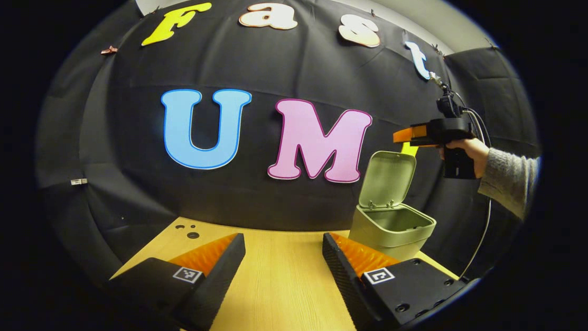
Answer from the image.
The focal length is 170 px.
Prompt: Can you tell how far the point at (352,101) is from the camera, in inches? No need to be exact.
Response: Roughly 22 in.

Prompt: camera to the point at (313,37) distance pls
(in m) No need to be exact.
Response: Roughly 0.47 m.

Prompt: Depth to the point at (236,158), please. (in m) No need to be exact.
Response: Roughly 0.56 m.

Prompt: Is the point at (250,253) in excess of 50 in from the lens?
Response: No.

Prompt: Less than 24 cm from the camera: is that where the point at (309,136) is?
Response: No.

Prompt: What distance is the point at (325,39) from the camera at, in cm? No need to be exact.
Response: Roughly 47 cm.

